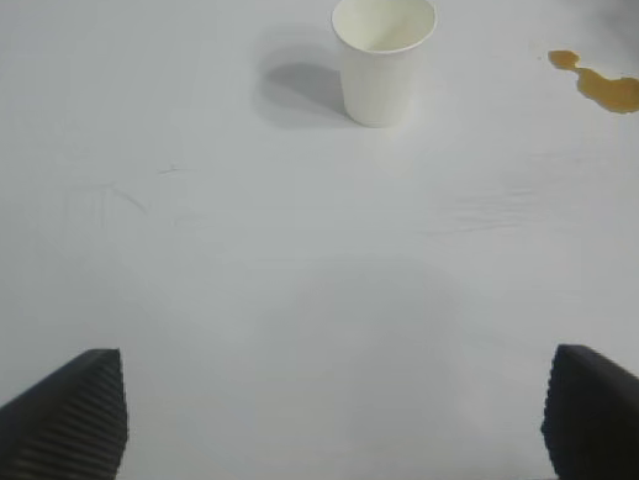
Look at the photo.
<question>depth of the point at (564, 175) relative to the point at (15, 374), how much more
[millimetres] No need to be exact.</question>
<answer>71</answer>
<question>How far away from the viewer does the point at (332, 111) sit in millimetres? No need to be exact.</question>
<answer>508</answer>
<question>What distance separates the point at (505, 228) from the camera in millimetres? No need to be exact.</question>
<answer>438</answer>
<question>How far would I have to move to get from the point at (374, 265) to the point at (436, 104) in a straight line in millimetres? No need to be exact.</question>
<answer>161</answer>
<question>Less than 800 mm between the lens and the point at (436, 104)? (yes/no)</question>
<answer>Yes.</answer>
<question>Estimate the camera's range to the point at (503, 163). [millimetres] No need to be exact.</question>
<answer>472</answer>
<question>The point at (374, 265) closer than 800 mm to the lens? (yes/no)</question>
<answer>Yes.</answer>
